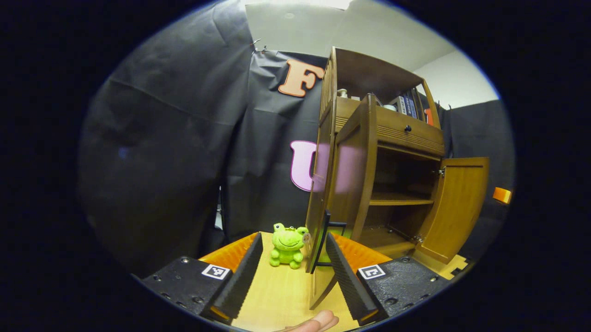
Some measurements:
Between point (222,173) and the green plush frog seen at (287,239), the greater distance from the camera belongs to point (222,173).
Depth comparison of point (191,122) and point (302,65): the farther is point (302,65).
The depth of point (381,157) is 73.5 centimeters.
The estimated depth of point (214,126) from the camera is 44.0 centimeters.
The distance from the camera to point (182,151) is 31.5 centimeters.
Point (261,103) and the green plush frog seen at (287,239) are 71.4 centimeters apart.
